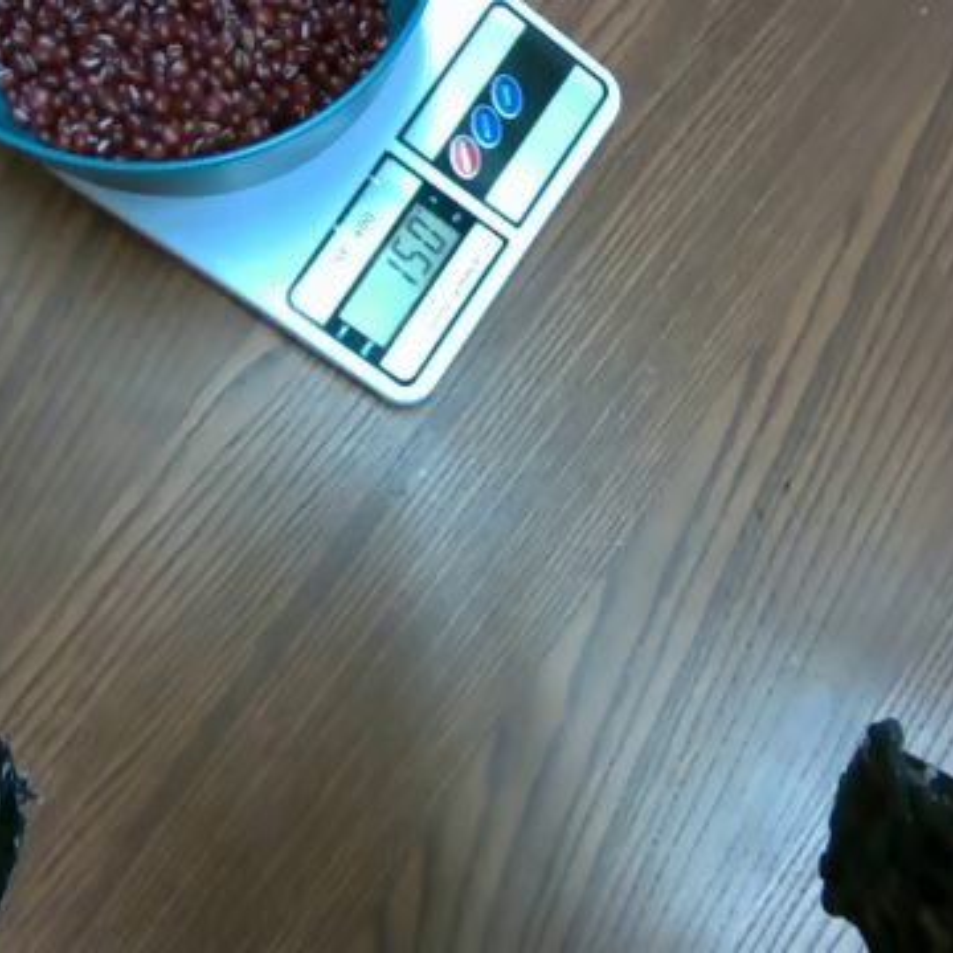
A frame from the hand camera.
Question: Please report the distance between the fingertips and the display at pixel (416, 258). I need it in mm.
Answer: 247 millimeters.

